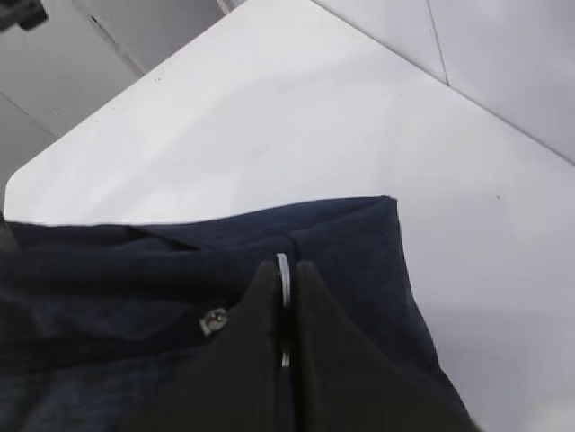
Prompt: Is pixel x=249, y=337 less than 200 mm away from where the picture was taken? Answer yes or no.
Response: yes

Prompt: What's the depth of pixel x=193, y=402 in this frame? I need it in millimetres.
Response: 62 mm

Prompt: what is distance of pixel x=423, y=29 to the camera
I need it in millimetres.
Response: 403 mm

